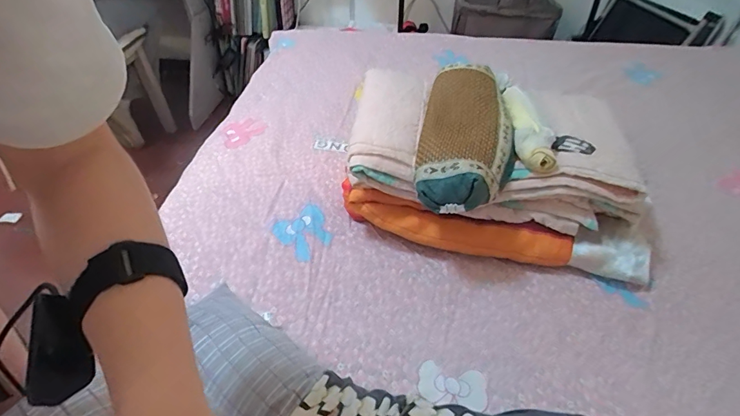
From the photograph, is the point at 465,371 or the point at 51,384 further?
the point at 465,371

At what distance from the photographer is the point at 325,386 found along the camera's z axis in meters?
0.446

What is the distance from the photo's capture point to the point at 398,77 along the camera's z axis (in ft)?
2.831

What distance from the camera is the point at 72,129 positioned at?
0.252 m

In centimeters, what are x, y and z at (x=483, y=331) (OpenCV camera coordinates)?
(17.1, 18.6, 64.8)

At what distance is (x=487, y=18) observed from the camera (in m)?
1.614

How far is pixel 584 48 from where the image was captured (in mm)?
1425

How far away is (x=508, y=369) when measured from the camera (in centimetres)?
60.5

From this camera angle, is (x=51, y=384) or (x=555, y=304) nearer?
(x=51, y=384)

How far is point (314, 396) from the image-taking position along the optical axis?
1.405 feet

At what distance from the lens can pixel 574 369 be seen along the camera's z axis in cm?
59.9

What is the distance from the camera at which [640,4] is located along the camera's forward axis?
154.2 centimetres

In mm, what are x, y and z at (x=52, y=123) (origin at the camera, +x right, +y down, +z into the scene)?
(-178, -48, 241)

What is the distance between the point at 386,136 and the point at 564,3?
1.243 metres

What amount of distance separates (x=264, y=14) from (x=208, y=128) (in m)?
0.561

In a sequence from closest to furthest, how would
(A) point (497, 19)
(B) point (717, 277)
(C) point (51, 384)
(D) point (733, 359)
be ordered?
(C) point (51, 384)
(D) point (733, 359)
(B) point (717, 277)
(A) point (497, 19)

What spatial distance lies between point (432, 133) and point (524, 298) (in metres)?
0.307

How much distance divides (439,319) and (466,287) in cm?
7.8

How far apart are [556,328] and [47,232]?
63.2cm

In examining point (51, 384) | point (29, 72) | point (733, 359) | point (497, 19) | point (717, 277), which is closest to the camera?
point (29, 72)

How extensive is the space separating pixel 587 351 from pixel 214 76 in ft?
6.133

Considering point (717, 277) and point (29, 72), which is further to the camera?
point (717, 277)

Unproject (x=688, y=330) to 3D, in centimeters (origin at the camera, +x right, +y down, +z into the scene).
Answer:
(46.6, 18.0, 62.9)
